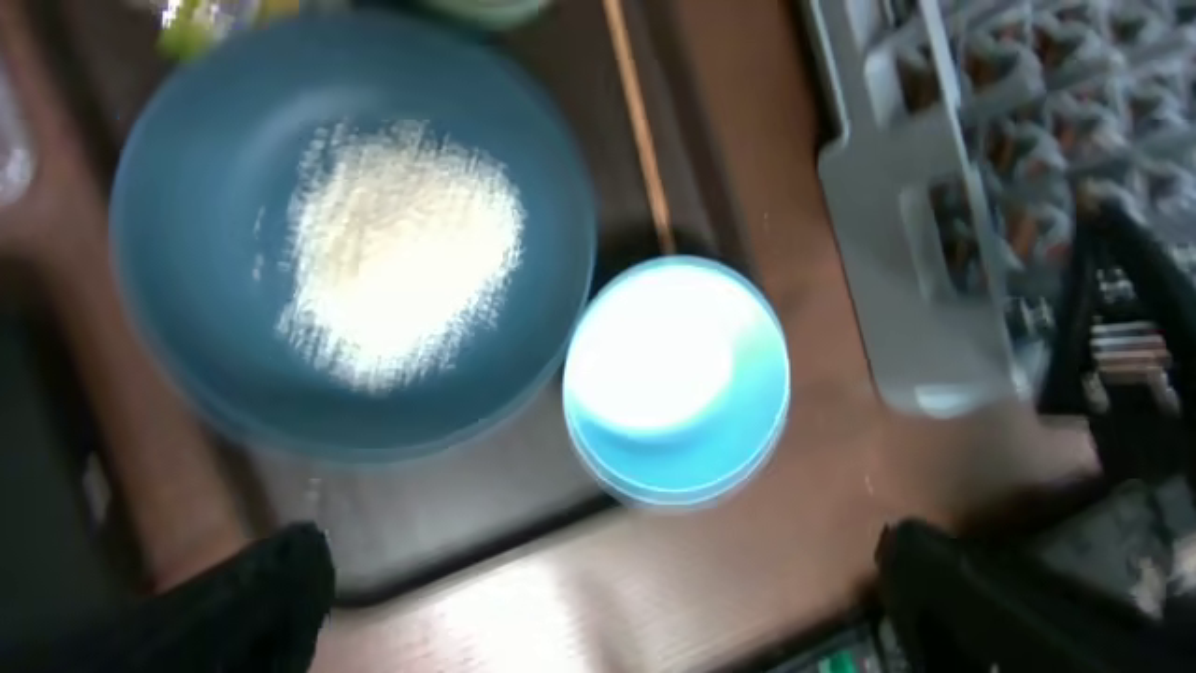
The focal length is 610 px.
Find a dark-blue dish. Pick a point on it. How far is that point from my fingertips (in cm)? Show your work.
Where the fingertips would meet: pixel (597, 552), depth ≈ 9.5 cm
Dark-blue dish: pixel (178, 225), depth ≈ 27.4 cm
Ahead = object depth - fingertip depth = 27.4 - 9.5 = 17.9 cm
Right of the fingertips ≈ -19.3 cm
Down from the fingertips ≈ -8.5 cm
Straight-line distance = √(ahead² + right² + down²) = √(17.9² + (-19.3)² + (-8.5)²) = 27.7 cm
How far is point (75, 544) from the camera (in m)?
0.279
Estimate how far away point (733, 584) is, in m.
0.368
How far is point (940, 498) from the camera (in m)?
0.397
